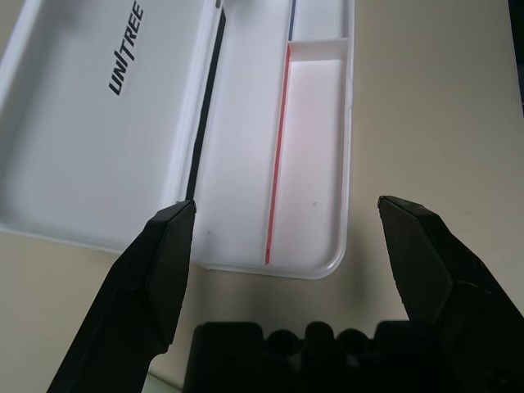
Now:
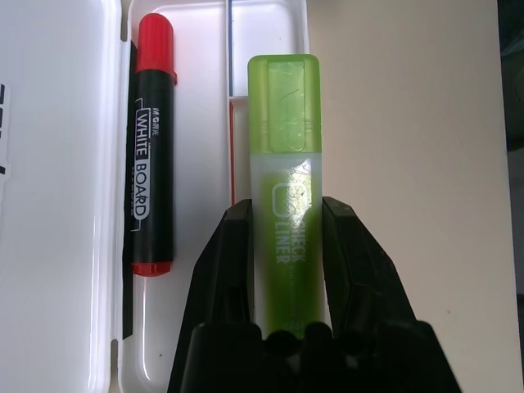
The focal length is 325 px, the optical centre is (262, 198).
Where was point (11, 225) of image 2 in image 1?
[133, 91]
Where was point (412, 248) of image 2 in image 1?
[442, 155]
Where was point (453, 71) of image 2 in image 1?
[477, 23]
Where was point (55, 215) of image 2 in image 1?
[158, 99]
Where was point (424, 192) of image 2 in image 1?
[452, 112]
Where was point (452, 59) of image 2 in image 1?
[476, 14]
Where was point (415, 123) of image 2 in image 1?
[443, 61]
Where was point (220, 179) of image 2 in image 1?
[277, 102]
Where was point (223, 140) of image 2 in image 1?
[280, 75]
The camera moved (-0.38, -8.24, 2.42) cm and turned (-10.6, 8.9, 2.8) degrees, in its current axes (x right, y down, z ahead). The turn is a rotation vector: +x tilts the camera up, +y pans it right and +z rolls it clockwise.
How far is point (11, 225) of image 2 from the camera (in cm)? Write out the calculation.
Same point in image 1: (133, 91)
Lens distortion: small
With the camera's turn undone = (133, 91) rotated by (10.6, -8.9, -2.8) degrees = (47, 15)
Shift in y = 15 - 225 = -210 px
Pixels from centre = 15 - 198 = -183 px
Depth = (focal length * move down - pixels from centre * move ahead) / shift = (325 * (-8.24) - (-183) * 2.42) / (-210) = (-2678 - (-442.86)) / (-210) = -2235.14 / (-210) = 10.6 cm
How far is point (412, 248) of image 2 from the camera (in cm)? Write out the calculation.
Same point in image 1: (442, 155)
Lens distortion: small
With the camera's turn undone = (442, 155) rotated by (10.6, -8.9, -2.8) degrees = (383, 89)
Shift in y = 89 - 248 = -159 px
Pixels from centre = 89 - 198 = -109 px
Depth = (focal length * move down - pixels from centre * move ahead) / shift = (325 * (-8.24) - (-109) * 2.42) / (-159) = (-2678 - (-263.78)) / (-159) = -2414.22 / (-159) = 15.2 cm
